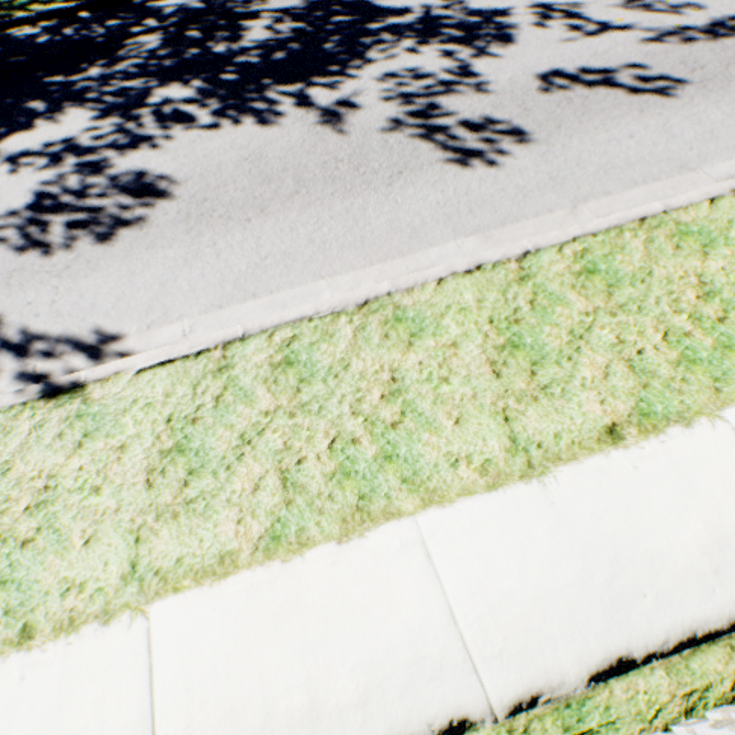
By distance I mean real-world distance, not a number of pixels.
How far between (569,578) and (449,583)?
70 centimetres

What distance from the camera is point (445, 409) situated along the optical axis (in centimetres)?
355

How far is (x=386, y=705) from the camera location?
247 cm

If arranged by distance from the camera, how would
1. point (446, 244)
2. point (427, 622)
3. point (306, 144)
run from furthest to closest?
point (306, 144) > point (446, 244) > point (427, 622)

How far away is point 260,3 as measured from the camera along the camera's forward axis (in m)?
8.74

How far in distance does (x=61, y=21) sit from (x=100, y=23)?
0.88 meters

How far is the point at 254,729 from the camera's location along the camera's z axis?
2.45 metres

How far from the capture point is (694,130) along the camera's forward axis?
5.51 m

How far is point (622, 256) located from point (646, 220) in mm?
556

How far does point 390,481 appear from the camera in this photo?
324cm

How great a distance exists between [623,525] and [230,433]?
2.73m

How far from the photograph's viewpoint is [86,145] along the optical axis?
6459 millimetres

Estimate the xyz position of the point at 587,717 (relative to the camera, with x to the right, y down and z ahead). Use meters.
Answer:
(1.14, 1.82, 2.37)

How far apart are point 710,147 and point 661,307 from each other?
258cm

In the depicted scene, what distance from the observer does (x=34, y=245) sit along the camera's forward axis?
532 cm

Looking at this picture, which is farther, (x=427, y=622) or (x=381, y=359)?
(x=381, y=359)

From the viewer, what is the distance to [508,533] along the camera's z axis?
298 cm

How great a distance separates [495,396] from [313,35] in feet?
22.7

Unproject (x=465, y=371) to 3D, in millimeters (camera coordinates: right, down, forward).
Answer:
(749, 47, 3736)

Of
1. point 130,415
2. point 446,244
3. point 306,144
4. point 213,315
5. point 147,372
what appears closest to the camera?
point 130,415

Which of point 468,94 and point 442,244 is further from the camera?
point 468,94

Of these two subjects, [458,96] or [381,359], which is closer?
[381,359]

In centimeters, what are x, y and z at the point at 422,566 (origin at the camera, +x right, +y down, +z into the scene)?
(34, 124, 290)
